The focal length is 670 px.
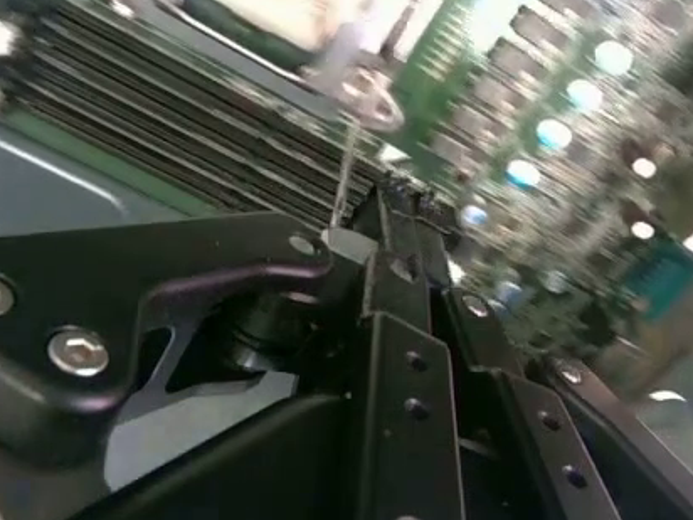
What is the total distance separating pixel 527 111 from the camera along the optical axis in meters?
0.20

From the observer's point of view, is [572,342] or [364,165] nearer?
[364,165]

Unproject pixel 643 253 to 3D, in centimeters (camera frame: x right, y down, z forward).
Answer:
(10.0, -0.2, 22.4)

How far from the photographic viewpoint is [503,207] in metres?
0.22

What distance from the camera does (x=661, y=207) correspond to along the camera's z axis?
20.9cm

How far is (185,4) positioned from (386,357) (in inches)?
5.30

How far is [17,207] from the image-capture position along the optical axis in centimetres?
20.2

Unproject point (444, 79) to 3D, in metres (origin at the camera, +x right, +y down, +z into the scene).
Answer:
(0.029, -0.053, 0.196)

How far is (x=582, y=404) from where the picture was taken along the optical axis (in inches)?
4.25

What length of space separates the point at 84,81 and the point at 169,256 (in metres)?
0.13

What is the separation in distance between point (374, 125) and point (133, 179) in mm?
79

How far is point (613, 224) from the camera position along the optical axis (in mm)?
219

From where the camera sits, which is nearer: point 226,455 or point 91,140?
point 226,455

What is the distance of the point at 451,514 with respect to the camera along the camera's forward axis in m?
0.07

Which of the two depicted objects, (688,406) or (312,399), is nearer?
(312,399)

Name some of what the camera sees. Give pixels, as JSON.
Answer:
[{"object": "thin lever wire", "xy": [343, 182]}]

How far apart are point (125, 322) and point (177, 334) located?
17 millimetres

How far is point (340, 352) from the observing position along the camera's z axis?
0.10 meters
